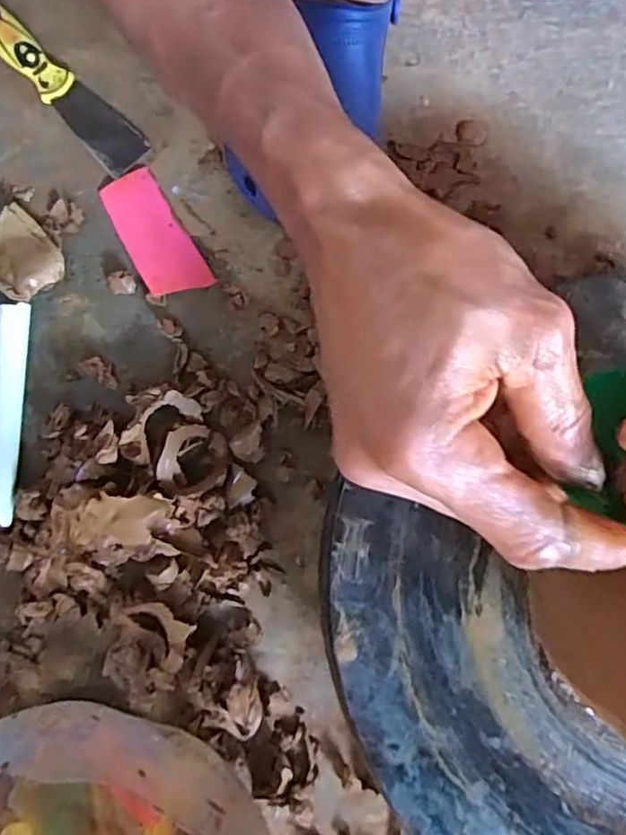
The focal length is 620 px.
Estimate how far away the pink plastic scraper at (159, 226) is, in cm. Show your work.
Edges: (117, 177), (186, 291)
Real span ≈ 10.1 cm
Span in the image = √((186 - 117)² + (291 - 177)²) = 133 px
Distance = focal length × real span / span in the image = 620 × 10.1 / 133 = 47.1 cm
